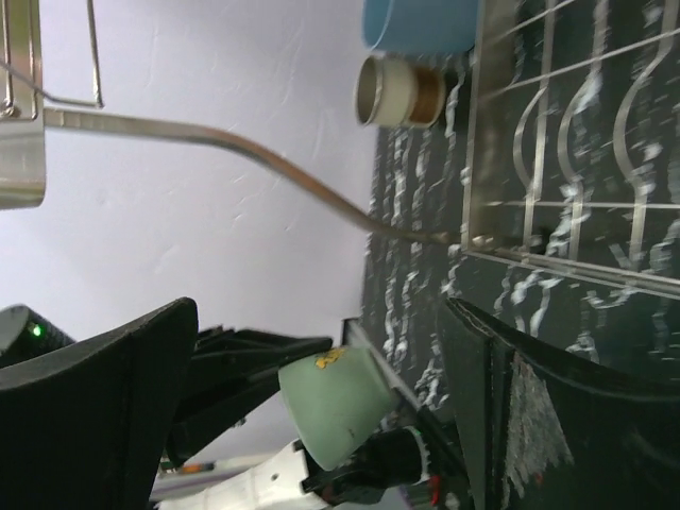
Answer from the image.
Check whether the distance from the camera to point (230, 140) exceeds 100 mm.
Yep
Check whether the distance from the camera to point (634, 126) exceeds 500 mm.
Nope
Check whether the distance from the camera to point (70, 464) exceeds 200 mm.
Nope
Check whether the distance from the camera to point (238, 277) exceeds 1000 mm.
Nope
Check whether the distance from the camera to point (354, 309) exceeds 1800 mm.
Nope
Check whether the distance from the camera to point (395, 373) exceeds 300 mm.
Yep
